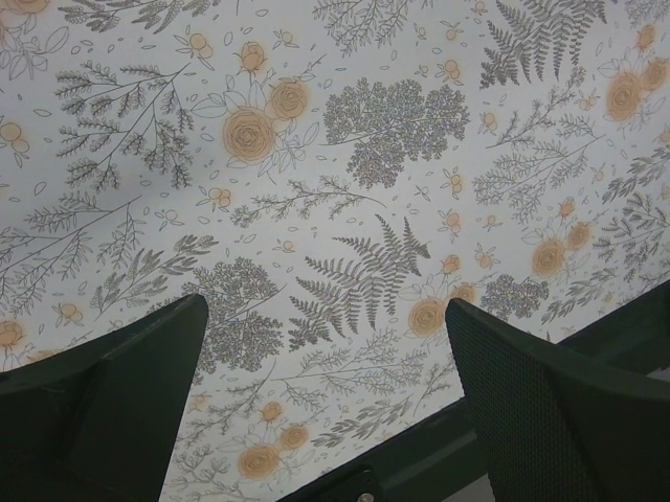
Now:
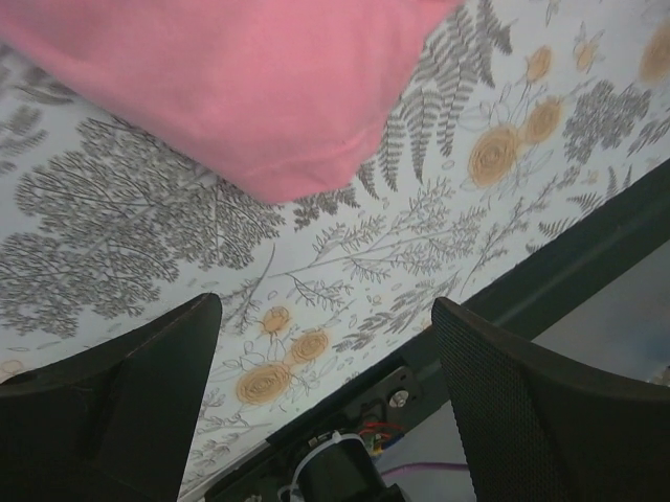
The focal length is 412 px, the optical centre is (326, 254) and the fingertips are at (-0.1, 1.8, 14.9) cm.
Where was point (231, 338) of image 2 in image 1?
[241, 420]
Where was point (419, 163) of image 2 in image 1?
[372, 318]
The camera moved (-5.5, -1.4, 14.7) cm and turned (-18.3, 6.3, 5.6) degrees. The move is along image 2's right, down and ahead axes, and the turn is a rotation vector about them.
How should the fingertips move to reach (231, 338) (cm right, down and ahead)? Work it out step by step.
Same point in image 1: (241, 420)
Lens distortion: small
Corrected for the turn = (241, 420) rotated by (18.3, -6.3, -5.6) degrees = (210, 292)
Parallax in y = 292 - 338 = -46 px
Pixels from centre = 292 - 254 = 38 px
Depth = (focal length * move down - pixels from centre * move ahead) / parallax = (412 * (-1.4) - 38 * 14.7) / (-46) = (-576.8 - 558.6) / (-46) = -1135.4 / (-46) = 24.7 cm
Right of the camera = (x - centre x) * depth / focal length = (231 - 326) * 24.7 / 412 = -5.7 cm
Down from the camera = (y - centre y) * depth / focal length = (338 - 254) * 24.7 / 412 = 5.0 cm
Offset = (right, down, depth) - fingertips = (-5.7, 5.0, 24.7) - (-0.1, 1.8, 14.9) = (-5.6, 3.2, 9.8) cm
Between the fingers? no
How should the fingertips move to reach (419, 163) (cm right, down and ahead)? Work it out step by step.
Same point in image 1: (372, 318)
Lens distortion: small
Corrected for the turn = (372, 318) rotated by (18.3, -6.3, -5.6) degrees = (326, 183)
Parallax in x = 326 - 419 = -93 px
Pixels from centre = 326 - 326 = 0 px
Depth = (focal length * move right - pixels from centre * move ahead) / parallax = (412 * (-5.5) - 0 * 14.7) / (-93) = (-2266 - 0) / (-93) = -2266 / (-93) = 24.4 cm
Right of the camera = (x - centre x) * depth / focal length = (419 - 326) * 24.4 / 412 = 5.5 cm
Down from the camera = (y - centre y) * depth / focal length = (163 - 254) * 24.4 / 412 = -5.4 cm
Offset = (right, down, depth) - fingertips = (5.5, -5.4, 24.4) - (-0.1, 1.8, 14.9) = (5.6, -7.2, 9.5) cm
Between the fingers? no
